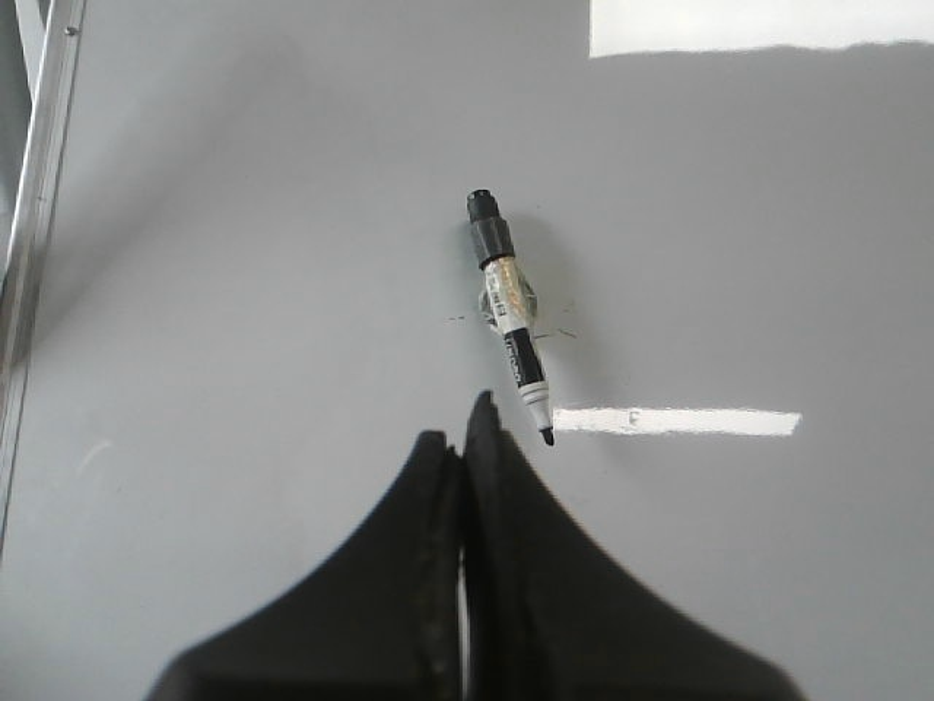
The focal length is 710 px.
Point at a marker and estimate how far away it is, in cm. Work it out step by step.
Location: (507, 292)
Endpoints: (491, 194), (524, 402)
Size in the image = sqrt((524 - 491)^2 + (402 - 194)^2) = 211 px
Physical size: about 11.1 cm
Depth = focal length * physical size / size in the image = 710 * 11.1 / 211 = 37.4 cm
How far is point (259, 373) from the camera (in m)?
0.383
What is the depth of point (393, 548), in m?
0.082
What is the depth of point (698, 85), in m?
0.406
